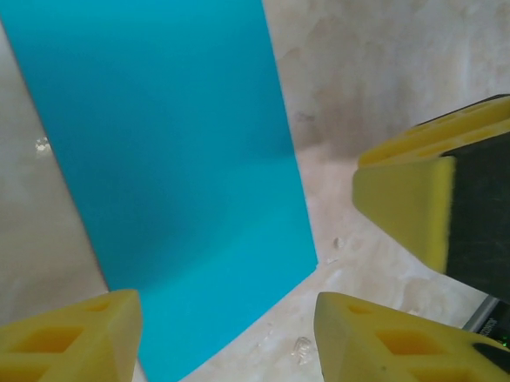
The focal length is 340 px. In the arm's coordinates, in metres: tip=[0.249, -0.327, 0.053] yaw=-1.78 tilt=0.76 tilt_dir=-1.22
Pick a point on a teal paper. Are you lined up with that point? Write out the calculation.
Teal paper: pixel (149, 68)
Spot straight below the gripper: (162, 270)
Gap right in the image ~ -0.005 m
Gap up in the image ~ 0.071 m
Image right, in the arm's axes = (cos(yaw), sin(yaw)) = (cos(-1.78), sin(-1.78)) = (-0.208, -0.978)
Image up, in the arm's axes = (-sin(yaw), cos(yaw)) = (0.978, -0.208)
Move = gap right * image right + gap up * image up = -0.005 * (-0.208, -0.978) + 0.071 * (0.978, -0.208) = (0.070, -0.010) m
Target = tip + move = (0.249, -0.327) + (0.070, -0.010) = (0.319, -0.337) m
Distance to move = sqrt(0.070**2 + (-0.010)**2) = 0.071 m
Lined up (within 0.02 m)? 0.071 >= 0.02, so no
